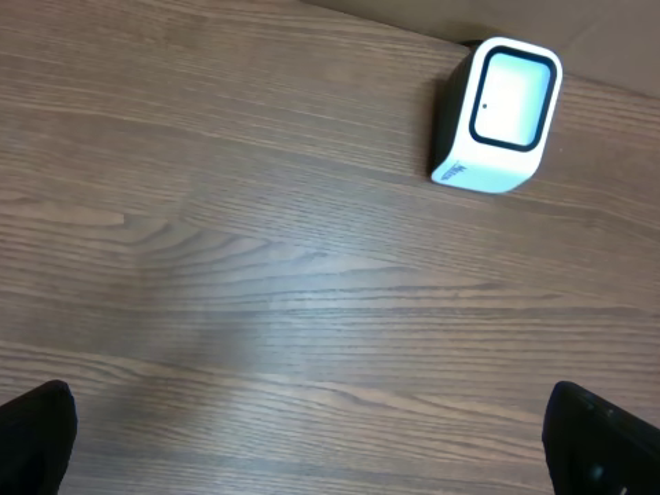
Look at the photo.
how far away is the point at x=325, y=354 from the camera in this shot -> Estimated at 41cm.
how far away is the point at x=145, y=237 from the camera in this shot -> Estimated at 39cm.
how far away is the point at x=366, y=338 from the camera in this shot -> Estimated at 43cm.
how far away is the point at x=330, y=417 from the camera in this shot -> Estimated at 41cm.
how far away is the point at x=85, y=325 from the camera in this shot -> Estimated at 37cm.
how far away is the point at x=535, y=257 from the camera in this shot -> Estimated at 48cm.
